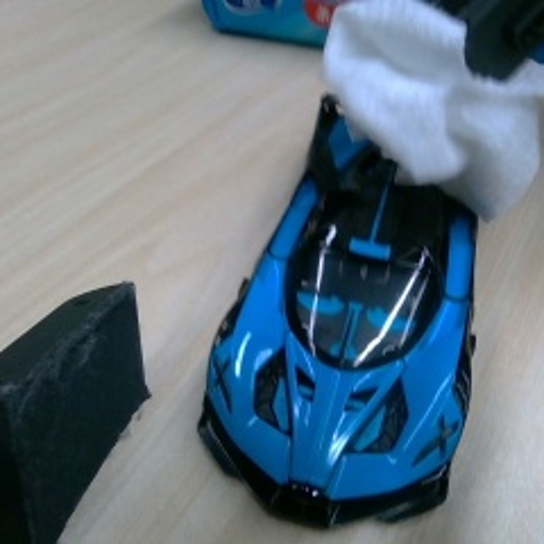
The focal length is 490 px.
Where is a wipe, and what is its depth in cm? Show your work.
Position in the image: (449, 119)
Edge pixels: (325, 51), (537, 149)
Apparent span = sqrt((537 - 325)**2 + (149 - 51)**2) = 234 px
Real span ~ 6.7 cm
Depth = focal length * real span / apparent span = 490 * 6.7 / 234 = 14.0 cm
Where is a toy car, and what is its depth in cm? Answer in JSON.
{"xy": [334, 420], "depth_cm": 11.9}
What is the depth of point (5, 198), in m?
0.193
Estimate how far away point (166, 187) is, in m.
0.202
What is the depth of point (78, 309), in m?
0.081
